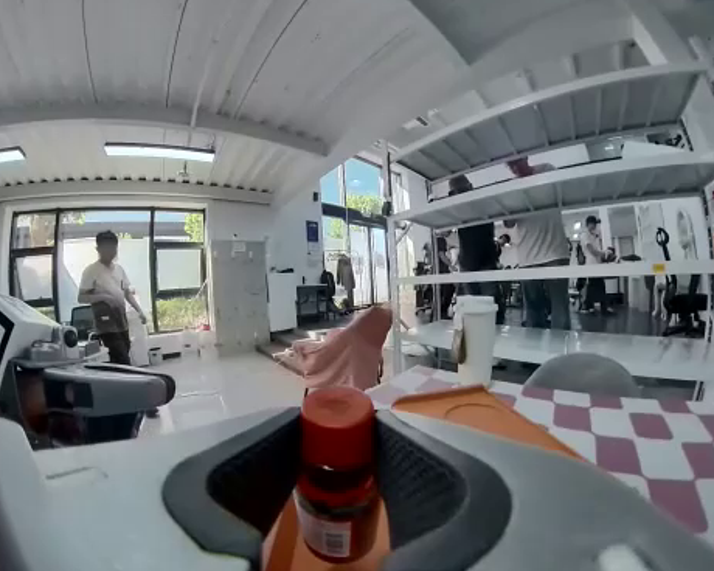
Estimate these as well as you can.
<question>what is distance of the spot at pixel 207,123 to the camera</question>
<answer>1.87 m.</answer>
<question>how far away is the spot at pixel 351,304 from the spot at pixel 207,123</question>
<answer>4.34 m.</answer>
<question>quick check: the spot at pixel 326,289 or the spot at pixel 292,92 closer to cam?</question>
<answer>The spot at pixel 292,92.</answer>
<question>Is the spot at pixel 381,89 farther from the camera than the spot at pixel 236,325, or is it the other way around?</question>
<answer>The spot at pixel 236,325.</answer>
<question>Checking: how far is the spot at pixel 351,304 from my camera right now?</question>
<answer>5.39 m.</answer>
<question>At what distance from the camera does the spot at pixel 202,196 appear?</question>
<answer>3.38 m.</answer>
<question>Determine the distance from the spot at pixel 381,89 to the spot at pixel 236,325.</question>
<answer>3.67 m.</answer>
